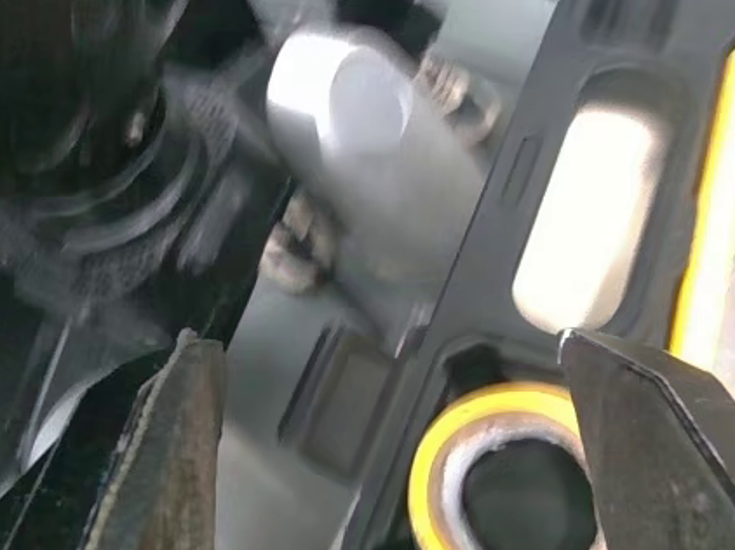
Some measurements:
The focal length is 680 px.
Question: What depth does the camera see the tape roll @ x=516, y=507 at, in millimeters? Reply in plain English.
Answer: The tape roll @ x=516, y=507 appears at a camera distance of 157mm.

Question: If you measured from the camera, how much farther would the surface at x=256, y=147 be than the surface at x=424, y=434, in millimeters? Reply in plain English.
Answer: Along the optical axis, the surface at x=256, y=147 is offset behind the surface at x=424, y=434 by 188mm.

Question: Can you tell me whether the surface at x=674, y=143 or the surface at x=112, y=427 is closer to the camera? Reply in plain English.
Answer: In the depth comparison of the surface at x=674, y=143 and the surface at x=112, y=427, the closer one is the surface at x=112, y=427.

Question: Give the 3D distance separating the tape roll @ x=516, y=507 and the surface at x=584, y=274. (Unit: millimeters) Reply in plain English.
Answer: The Euclidean distance from the tape roll @ x=516, y=507 to the surface at x=584, y=274 measures 72mm.

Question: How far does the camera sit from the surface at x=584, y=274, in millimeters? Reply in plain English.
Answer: The surface at x=584, y=274 is at a depth of 196mm.

